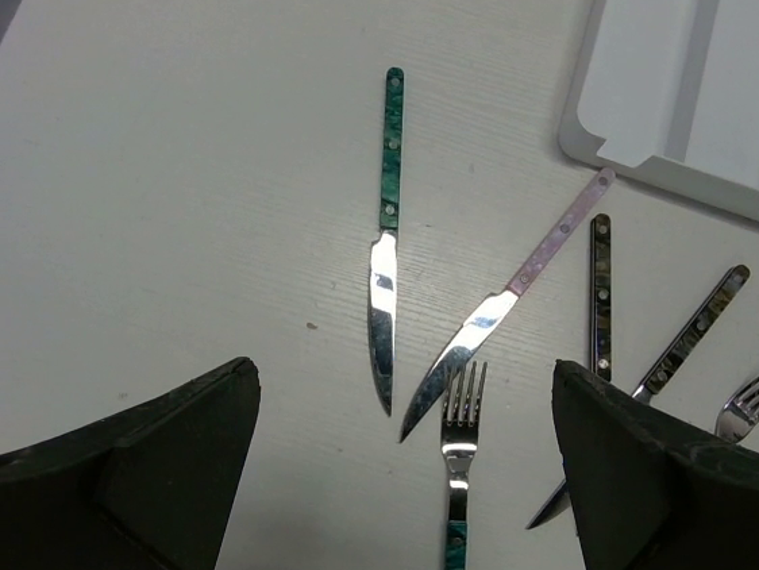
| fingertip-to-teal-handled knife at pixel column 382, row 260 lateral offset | Left 2 centimetres. |
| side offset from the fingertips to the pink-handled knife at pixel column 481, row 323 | Right 4 centimetres. |
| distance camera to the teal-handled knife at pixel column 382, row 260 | 35 centimetres. |
